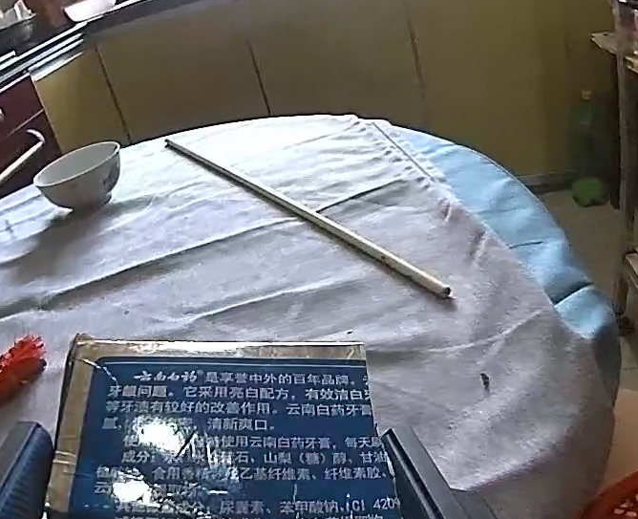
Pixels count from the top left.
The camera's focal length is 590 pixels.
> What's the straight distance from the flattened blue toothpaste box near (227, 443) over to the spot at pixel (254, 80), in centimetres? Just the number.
151.7
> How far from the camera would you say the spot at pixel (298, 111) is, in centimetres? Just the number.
156.1
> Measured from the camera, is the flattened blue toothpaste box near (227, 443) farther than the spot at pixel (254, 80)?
Nope.
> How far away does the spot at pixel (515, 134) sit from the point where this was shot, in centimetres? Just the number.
155.8
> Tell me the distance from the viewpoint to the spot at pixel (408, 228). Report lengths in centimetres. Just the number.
48.3
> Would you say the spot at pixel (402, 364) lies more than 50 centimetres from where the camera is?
Nope.
